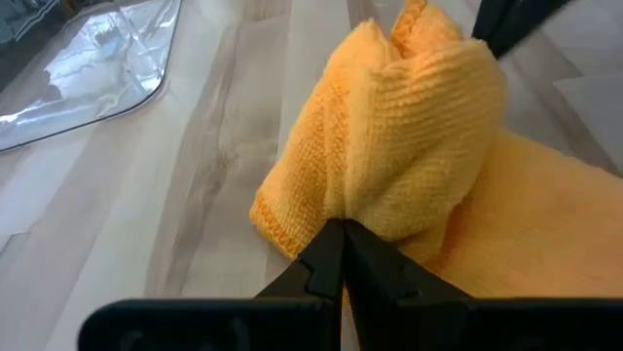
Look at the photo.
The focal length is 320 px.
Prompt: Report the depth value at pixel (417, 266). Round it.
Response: about 3 inches

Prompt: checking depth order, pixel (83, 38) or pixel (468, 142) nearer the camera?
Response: pixel (468, 142)

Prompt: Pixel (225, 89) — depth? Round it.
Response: about 8 inches

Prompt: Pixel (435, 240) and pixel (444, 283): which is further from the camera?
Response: pixel (435, 240)

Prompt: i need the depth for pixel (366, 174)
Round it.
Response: about 4 inches

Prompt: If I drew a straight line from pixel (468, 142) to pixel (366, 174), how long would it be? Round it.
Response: about 1 inch

